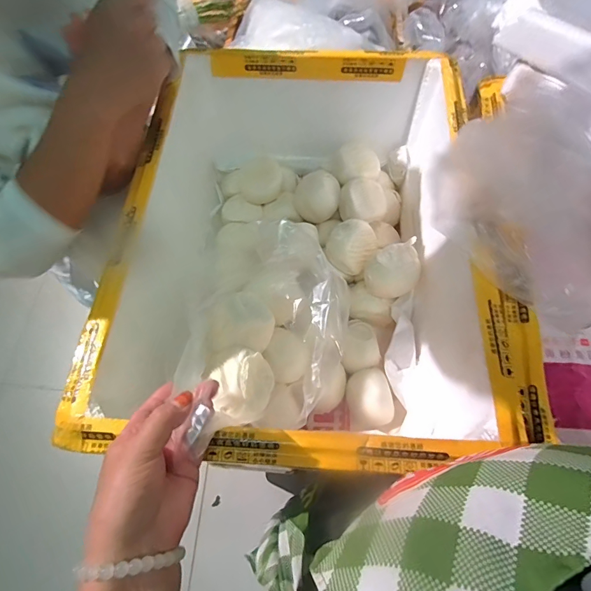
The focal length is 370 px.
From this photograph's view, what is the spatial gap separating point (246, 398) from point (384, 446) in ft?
0.509

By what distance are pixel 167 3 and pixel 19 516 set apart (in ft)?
6.067

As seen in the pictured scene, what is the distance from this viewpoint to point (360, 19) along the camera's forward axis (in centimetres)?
71.5

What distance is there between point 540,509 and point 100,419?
0.350 m

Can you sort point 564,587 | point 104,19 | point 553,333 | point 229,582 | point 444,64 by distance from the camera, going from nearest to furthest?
point 564,587
point 104,19
point 444,64
point 553,333
point 229,582

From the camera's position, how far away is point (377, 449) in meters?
0.338

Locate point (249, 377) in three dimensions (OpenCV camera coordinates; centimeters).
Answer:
(-5.2, 9.3, 42.2)

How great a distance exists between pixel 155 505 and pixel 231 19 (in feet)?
3.424

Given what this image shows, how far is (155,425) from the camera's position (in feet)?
0.876

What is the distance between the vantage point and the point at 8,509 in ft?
4.801

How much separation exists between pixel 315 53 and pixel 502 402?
0.545 meters

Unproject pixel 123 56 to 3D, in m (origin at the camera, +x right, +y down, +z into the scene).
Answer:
(-0.161, -0.223, 0.348)

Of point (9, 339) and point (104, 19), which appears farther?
point (9, 339)

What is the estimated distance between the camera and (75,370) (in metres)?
0.379

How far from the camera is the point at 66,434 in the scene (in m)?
0.350

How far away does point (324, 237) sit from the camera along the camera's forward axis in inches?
25.97

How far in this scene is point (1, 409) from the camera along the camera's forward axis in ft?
5.213

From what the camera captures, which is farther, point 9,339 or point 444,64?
point 9,339

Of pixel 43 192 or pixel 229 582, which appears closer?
pixel 43 192

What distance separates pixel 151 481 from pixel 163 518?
0.027 metres

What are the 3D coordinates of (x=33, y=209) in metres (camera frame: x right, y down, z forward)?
(-0.259, -0.085, 0.369)

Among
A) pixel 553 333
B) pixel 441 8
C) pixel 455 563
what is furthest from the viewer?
pixel 441 8

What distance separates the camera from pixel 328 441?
343 millimetres
